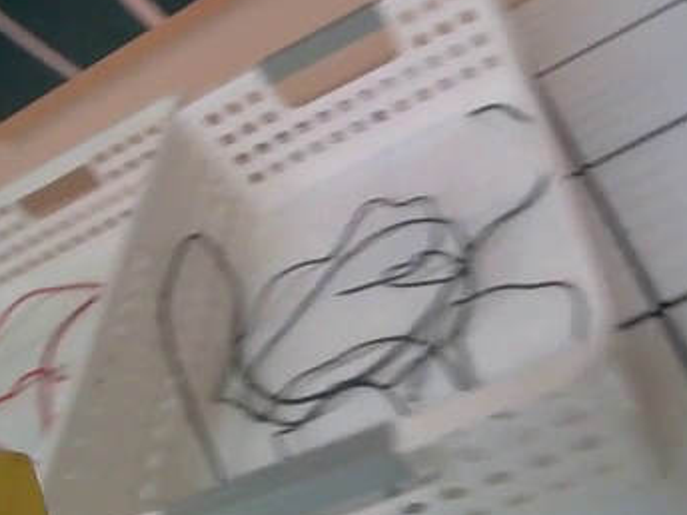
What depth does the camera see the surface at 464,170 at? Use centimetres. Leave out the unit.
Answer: 41.8
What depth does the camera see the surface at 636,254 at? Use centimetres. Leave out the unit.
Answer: 31.9
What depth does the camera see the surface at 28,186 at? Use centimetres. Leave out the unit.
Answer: 56.4
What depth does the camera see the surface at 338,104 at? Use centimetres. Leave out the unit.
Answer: 46.7
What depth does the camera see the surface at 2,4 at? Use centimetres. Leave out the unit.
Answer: 52.5
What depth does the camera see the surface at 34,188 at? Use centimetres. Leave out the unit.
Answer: 56.5
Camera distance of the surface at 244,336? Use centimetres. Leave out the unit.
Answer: 41.7
